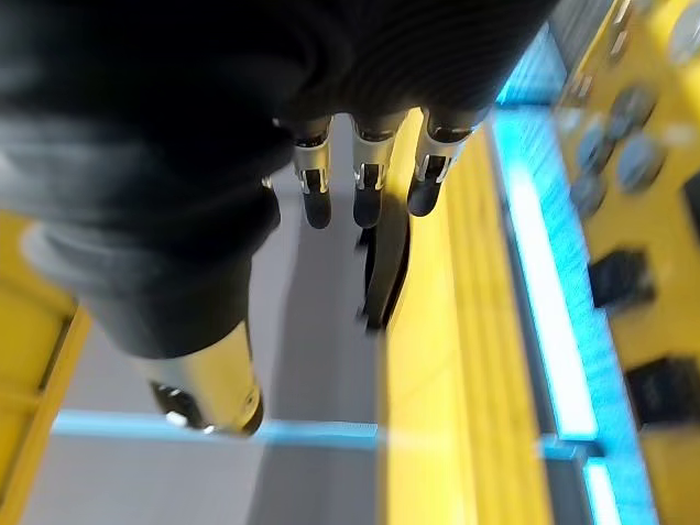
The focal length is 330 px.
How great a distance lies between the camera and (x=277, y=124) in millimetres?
62

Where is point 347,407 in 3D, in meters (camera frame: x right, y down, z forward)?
(-0.008, 0.370, 0.834)

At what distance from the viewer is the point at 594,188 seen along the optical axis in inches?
26.96

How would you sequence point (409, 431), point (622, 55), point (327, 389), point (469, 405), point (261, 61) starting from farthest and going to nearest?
point (327, 389) > point (622, 55) > point (409, 431) > point (469, 405) > point (261, 61)

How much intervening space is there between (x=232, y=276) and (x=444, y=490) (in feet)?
0.85

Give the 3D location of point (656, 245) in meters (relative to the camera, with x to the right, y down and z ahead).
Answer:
(0.495, -0.026, 0.546)

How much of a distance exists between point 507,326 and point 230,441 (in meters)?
0.78

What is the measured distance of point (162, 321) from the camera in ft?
0.26

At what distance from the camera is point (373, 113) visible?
8.6 centimetres

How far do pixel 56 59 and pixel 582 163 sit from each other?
34.61 inches

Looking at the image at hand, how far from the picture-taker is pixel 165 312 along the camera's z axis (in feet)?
0.25

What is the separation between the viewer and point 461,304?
0.27 m

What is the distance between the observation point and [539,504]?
0.719ft

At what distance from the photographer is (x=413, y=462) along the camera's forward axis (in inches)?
12.29

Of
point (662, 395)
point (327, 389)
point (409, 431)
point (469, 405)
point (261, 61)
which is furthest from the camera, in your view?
point (327, 389)

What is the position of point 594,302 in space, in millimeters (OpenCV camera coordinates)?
(459, 75, 632)

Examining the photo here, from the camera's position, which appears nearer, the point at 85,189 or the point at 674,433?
the point at 85,189

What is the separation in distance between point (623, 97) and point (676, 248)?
0.30 meters

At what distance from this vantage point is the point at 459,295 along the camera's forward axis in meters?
0.27

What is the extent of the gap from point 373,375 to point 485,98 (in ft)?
2.82

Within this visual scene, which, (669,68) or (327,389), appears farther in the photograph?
(327,389)

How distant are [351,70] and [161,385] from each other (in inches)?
4.28

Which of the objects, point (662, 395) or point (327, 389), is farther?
point (327, 389)
